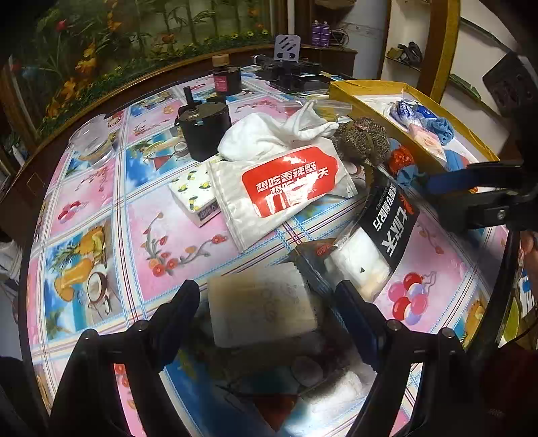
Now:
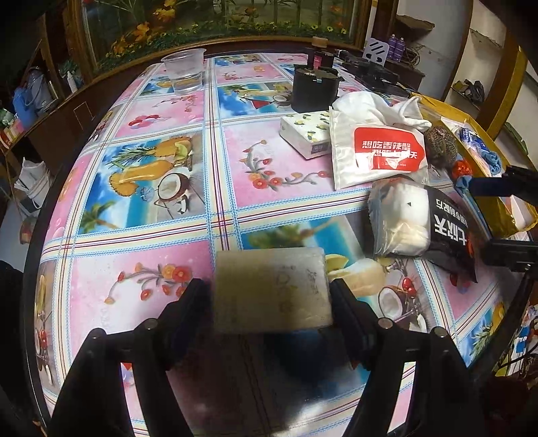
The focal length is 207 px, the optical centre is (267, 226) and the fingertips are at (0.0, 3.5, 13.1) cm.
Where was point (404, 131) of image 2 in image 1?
[304, 149]
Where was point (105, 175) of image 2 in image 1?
[50, 281]
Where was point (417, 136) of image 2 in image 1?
[324, 146]
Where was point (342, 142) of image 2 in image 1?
[233, 196]
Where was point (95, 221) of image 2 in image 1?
[55, 328]
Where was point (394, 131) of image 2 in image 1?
[292, 155]
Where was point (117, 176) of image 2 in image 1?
[59, 281]
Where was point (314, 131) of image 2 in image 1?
[197, 195]
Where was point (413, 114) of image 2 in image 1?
[311, 123]
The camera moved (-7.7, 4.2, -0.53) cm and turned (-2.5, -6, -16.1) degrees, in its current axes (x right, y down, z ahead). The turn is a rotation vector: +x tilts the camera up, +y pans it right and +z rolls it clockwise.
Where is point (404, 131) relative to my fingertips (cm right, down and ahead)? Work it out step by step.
In image 1: (304, 149)
Lens distortion: too large to triangulate
Estimated depth: about 15.7 cm
Right of the camera: about 13.5 cm
Down from the camera: about -9.4 cm
From the fingertips = (right, down, depth) - fingertips = (13.5, -9.4, 15.7) - (0.0, 3.5, 13.1) = (13.5, -12.9, 2.6) cm
Would the fingertips close on that exact spot? no
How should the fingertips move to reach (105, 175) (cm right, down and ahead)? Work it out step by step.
In image 1: (50, 281)
Lens distortion: too large to triangulate
Estimated depth: about 16.9 cm
Right of the camera: about -17.8 cm
Down from the camera: about -5.6 cm
From the fingertips = (right, down, depth) - fingertips = (-17.8, -5.6, 16.9) - (0.0, 3.5, 13.1) = (-17.8, -9.1, 3.8) cm
Would the fingertips close on that exact spot? no
